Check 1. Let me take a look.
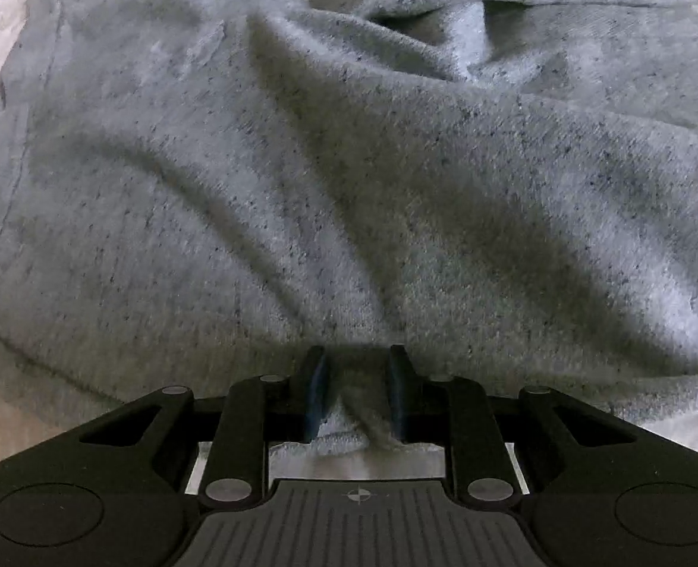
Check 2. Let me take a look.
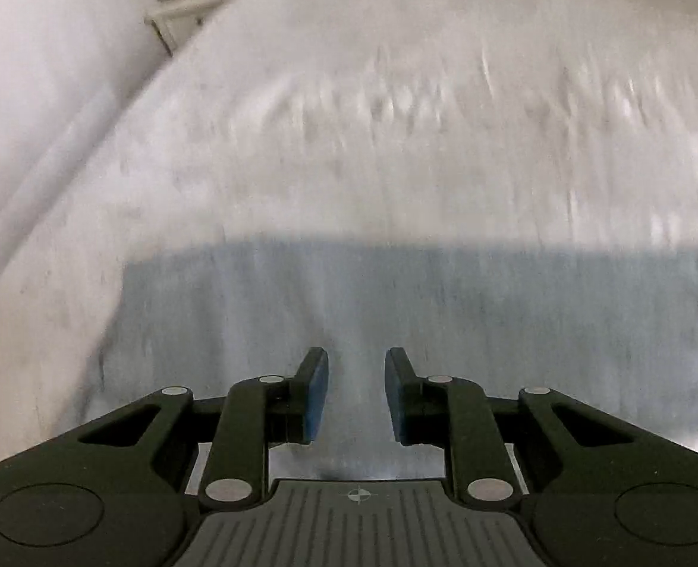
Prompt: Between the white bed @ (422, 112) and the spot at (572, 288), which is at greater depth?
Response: the white bed @ (422, 112)

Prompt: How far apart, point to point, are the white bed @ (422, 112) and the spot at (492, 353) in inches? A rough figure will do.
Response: 13 inches

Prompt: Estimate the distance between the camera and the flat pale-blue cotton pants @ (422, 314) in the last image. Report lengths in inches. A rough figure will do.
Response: 15 inches

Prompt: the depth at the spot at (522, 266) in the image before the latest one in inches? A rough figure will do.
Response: 5 inches

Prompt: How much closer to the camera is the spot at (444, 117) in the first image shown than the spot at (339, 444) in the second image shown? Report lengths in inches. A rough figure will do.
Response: 7 inches

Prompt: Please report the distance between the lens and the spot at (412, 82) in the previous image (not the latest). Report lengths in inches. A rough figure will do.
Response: 6 inches

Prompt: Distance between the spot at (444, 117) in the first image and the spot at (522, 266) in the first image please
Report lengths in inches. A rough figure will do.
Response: 2 inches

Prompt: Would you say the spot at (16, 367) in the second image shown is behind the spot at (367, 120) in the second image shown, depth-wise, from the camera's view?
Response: no

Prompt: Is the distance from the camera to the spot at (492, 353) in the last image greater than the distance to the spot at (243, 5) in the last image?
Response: no

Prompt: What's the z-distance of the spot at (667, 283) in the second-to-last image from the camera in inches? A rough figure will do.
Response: 5 inches

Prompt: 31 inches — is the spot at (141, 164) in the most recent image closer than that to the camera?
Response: yes

